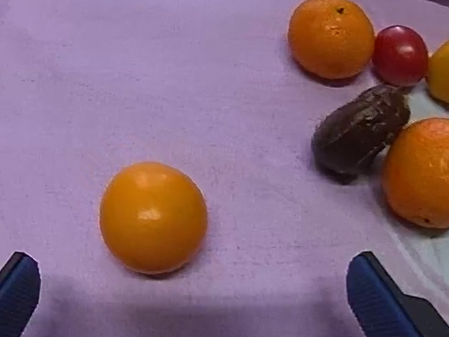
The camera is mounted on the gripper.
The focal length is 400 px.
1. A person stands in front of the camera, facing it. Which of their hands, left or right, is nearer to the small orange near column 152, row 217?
right
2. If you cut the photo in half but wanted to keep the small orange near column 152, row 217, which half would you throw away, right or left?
right
